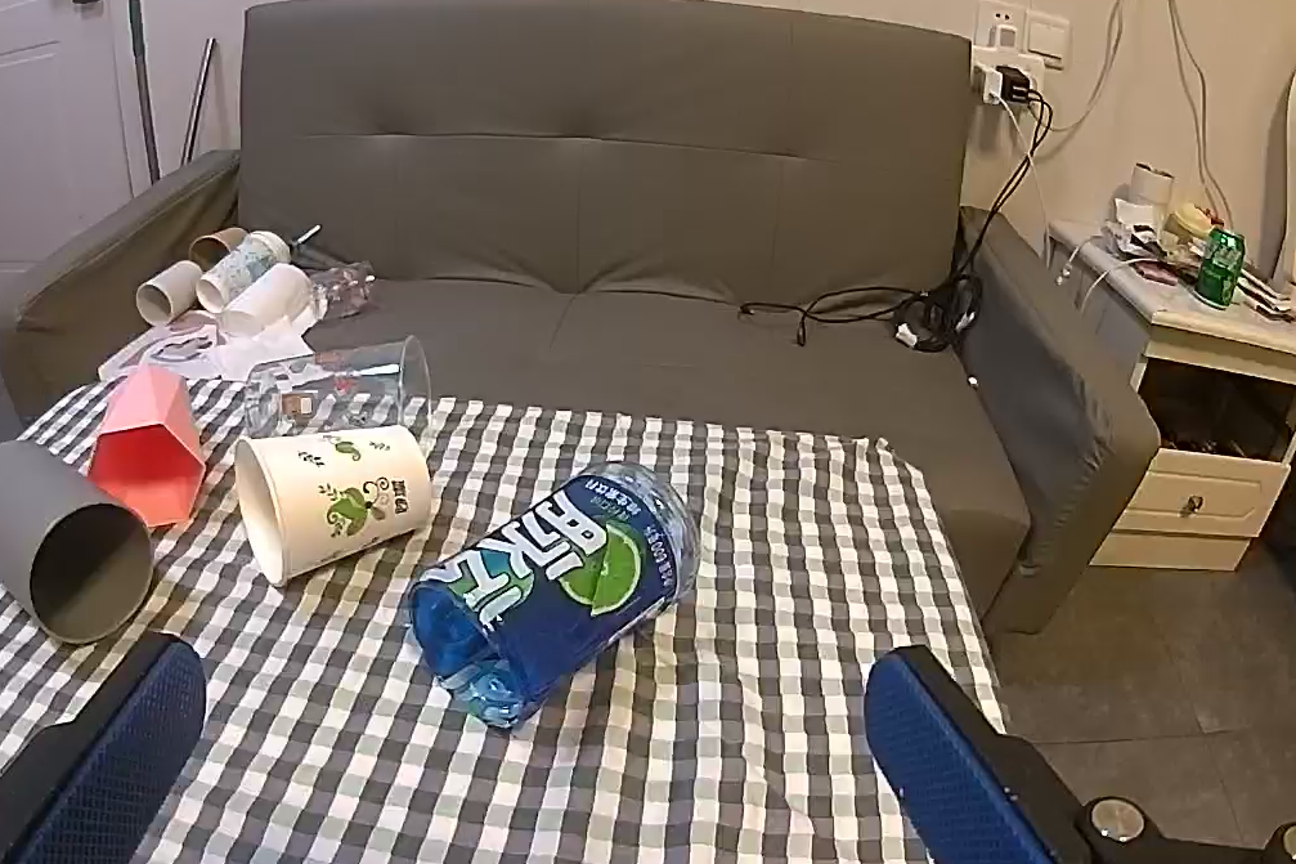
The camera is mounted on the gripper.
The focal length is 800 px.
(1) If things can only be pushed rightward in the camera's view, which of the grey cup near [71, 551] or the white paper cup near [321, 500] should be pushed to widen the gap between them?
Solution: the white paper cup
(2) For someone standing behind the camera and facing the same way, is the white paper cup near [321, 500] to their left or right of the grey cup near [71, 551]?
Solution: right
